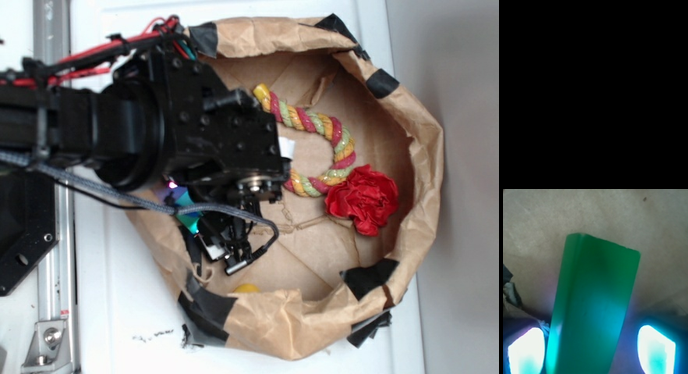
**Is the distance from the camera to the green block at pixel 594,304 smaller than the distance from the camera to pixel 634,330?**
yes

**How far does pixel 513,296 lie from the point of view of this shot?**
The estimated depth of pixel 513,296 from the camera is 6.0cm.

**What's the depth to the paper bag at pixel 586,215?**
The paper bag at pixel 586,215 appears at a camera distance of 5.8cm.

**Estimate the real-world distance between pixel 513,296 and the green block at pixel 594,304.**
The real-world distance between pixel 513,296 and the green block at pixel 594,304 is approximately 4.2cm.

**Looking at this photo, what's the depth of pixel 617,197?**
The distance from the camera to pixel 617,197 is 5.7cm.

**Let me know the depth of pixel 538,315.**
From the viewpoint of this photo, pixel 538,315 is 6.6cm away.

